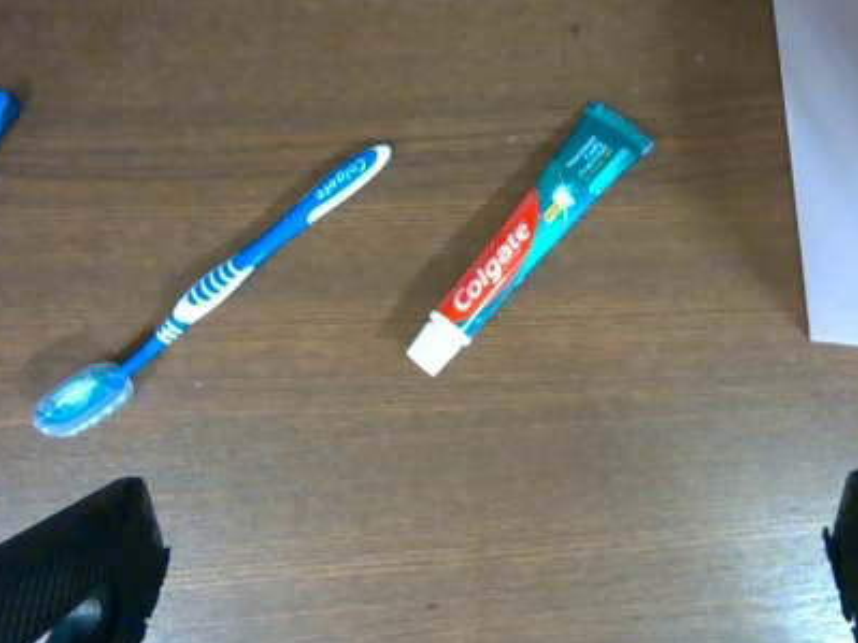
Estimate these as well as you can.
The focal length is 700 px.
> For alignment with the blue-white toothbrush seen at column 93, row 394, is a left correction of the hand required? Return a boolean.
True
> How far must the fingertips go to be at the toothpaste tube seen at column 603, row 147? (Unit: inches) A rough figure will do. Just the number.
10
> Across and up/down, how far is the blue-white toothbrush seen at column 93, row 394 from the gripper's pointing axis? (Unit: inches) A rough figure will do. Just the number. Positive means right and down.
(-7, 4)
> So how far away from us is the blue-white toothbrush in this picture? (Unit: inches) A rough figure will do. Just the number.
11
